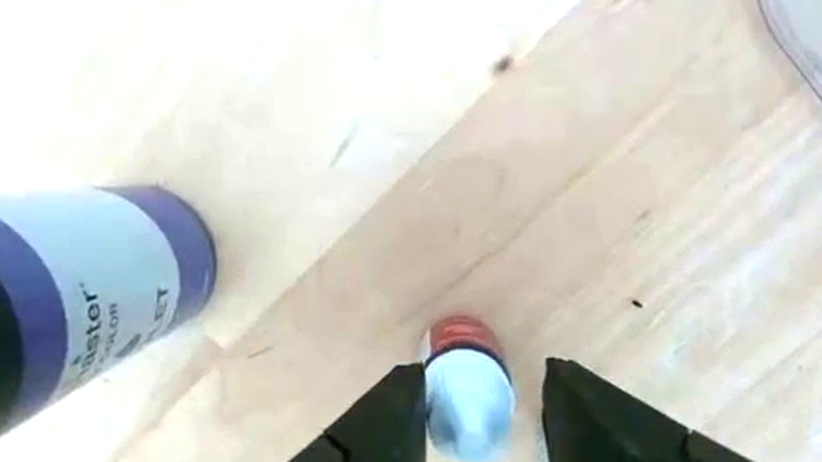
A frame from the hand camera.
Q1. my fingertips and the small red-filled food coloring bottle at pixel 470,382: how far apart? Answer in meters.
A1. around 0.010 m

